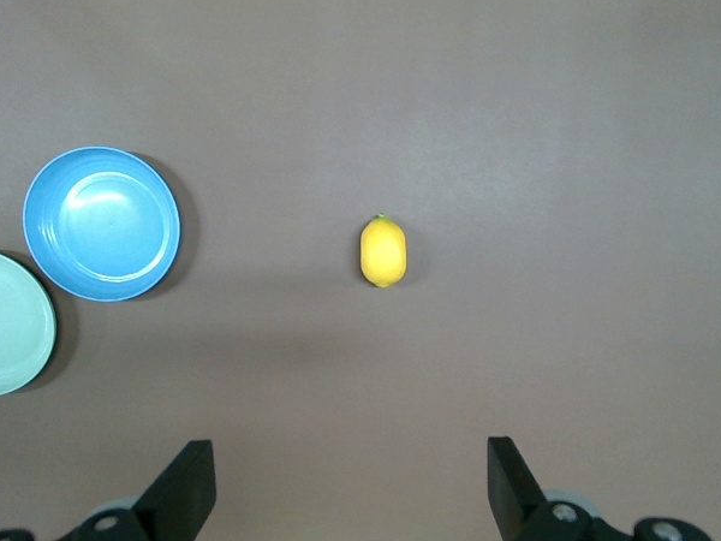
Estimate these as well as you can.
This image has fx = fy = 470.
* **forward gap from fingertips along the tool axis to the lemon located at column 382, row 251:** 0.410 metres.
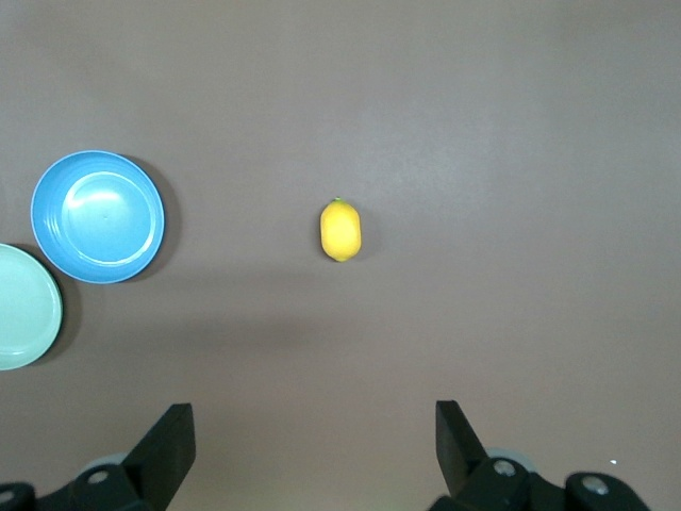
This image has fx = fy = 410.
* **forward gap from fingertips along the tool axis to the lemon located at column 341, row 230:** 0.419 metres.
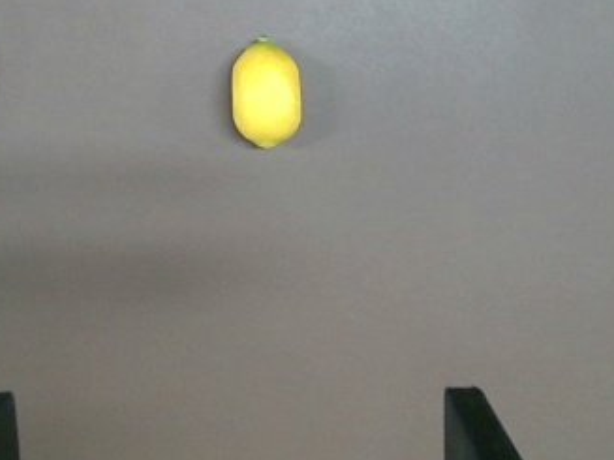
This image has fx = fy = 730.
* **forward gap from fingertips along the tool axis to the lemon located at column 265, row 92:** 0.430 metres.
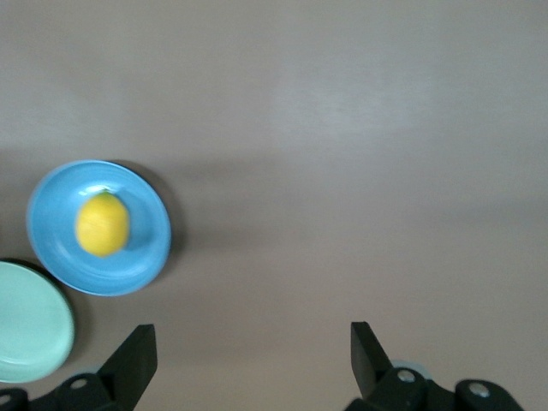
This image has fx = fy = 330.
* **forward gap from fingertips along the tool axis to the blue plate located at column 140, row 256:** 0.318 metres.
